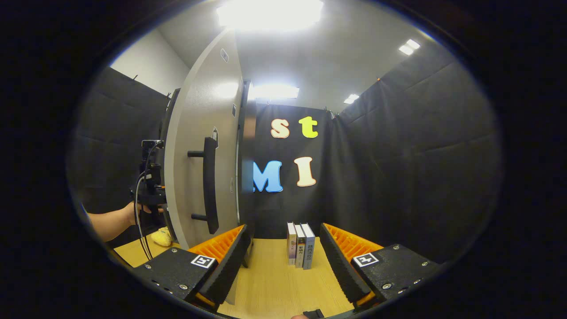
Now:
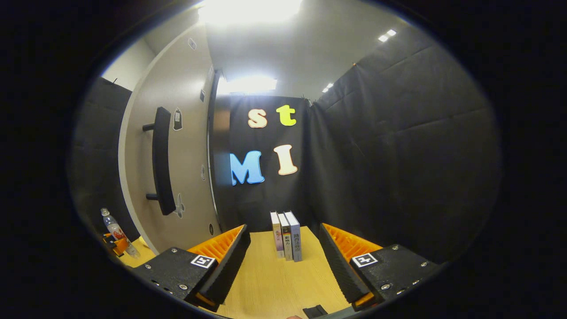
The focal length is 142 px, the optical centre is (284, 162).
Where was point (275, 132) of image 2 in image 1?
[296, 143]
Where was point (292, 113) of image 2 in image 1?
[314, 125]
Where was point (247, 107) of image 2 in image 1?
[271, 116]
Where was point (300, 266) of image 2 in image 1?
[308, 274]
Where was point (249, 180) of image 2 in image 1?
[267, 188]
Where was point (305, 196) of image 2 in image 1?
[321, 207]
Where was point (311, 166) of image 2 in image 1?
[329, 179]
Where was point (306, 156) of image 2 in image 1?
[326, 169]
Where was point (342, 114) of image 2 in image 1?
[364, 131]
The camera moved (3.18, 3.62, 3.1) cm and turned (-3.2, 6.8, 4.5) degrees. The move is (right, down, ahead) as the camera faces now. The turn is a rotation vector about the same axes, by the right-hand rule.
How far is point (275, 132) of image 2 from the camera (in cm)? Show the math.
Same point in image 1: (296, 143)
Lens distortion: small
Without the rotation = (296, 143) rotated by (3.2, -6.8, -4.5) degrees = (277, 135)
Shift in y = 135 - 132 = 3 px, too small to triangulate
Estimated depth: about 132.9 cm
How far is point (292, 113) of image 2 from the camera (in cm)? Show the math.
Same point in image 1: (314, 125)
Lens distortion: too large to triangulate
Estimated depth: about 142.8 cm
